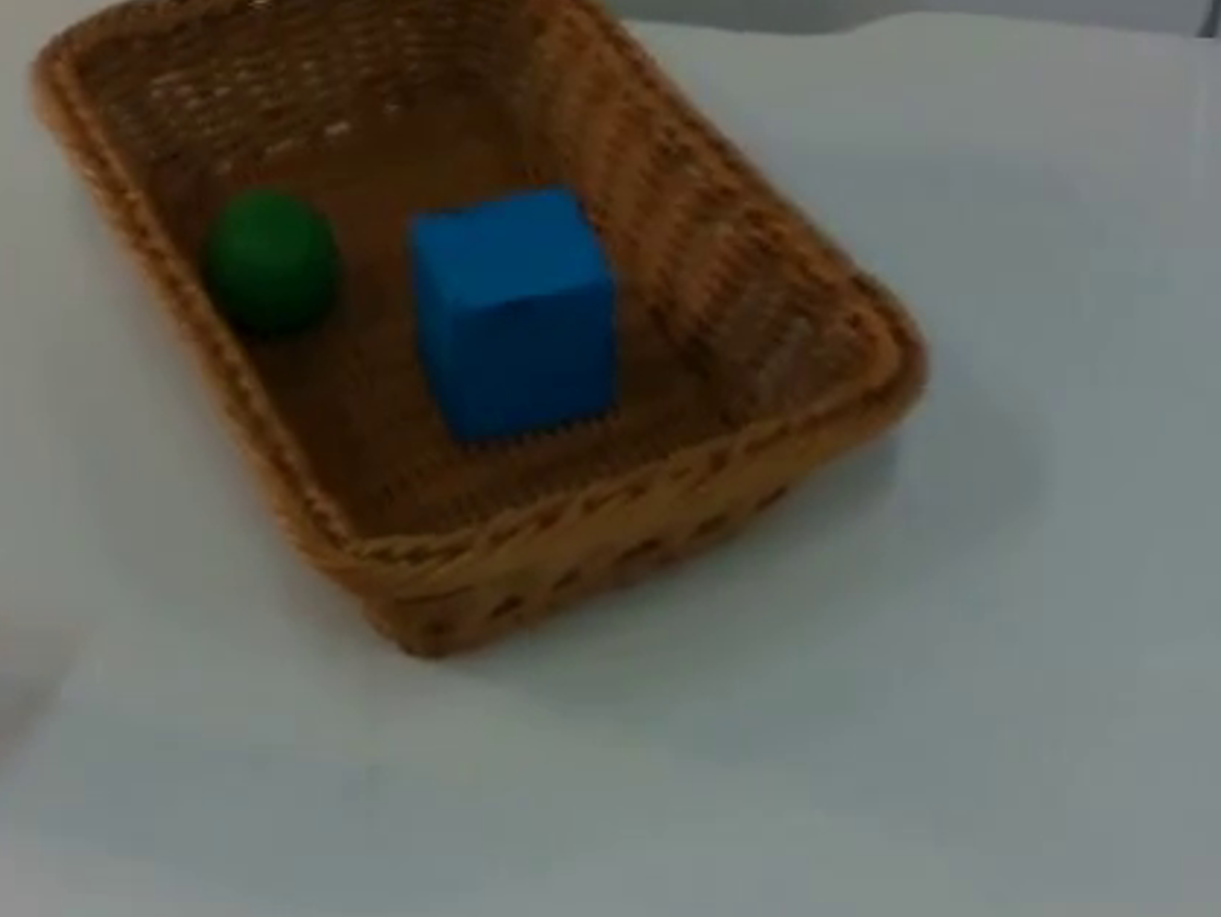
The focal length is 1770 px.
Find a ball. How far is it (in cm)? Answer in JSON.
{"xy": [270, 255], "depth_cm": 55.9}
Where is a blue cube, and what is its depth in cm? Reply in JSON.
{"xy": [512, 273], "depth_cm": 51.6}
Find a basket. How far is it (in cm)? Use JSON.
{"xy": [407, 74], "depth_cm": 65.6}
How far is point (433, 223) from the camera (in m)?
0.53
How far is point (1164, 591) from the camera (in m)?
0.52
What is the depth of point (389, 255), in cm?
61.1
